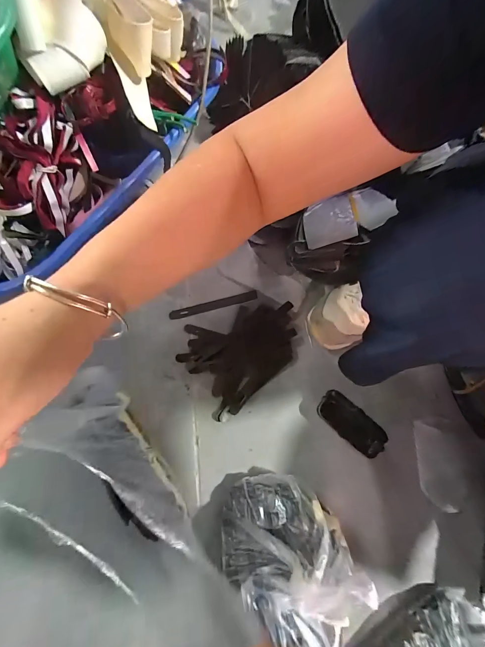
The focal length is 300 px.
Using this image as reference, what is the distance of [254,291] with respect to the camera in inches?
22.01

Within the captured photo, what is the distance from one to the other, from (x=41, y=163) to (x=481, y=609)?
0.86 metres

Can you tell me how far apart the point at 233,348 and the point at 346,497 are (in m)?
0.29

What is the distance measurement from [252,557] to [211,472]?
114 mm

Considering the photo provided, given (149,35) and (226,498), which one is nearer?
(149,35)

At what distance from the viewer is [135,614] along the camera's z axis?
438 millimetres

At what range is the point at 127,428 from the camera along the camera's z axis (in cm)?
32.5

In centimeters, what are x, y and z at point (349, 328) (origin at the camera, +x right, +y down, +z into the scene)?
(17.4, 0.5, 52.2)

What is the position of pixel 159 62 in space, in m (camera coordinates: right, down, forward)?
(-0.122, -0.379, 0.394)

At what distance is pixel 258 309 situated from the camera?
553 mm

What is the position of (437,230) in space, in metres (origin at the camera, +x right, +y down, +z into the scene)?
(0.137, -0.068, 0.224)

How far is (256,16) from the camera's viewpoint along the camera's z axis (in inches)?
25.59

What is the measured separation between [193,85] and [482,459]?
742 mm

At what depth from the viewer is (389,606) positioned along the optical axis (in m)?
0.47

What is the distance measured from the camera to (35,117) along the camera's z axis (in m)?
0.34

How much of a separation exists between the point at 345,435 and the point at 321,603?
0.725ft

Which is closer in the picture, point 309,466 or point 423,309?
point 423,309

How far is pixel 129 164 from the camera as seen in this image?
1.451 feet

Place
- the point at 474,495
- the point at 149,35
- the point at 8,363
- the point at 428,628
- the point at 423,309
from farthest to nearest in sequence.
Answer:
1. the point at 474,495
2. the point at 428,628
3. the point at 149,35
4. the point at 423,309
5. the point at 8,363

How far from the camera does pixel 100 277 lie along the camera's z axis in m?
0.16

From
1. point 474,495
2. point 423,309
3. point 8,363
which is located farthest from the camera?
point 474,495

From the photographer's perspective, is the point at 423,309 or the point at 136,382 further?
the point at 136,382

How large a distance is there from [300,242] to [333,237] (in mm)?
52
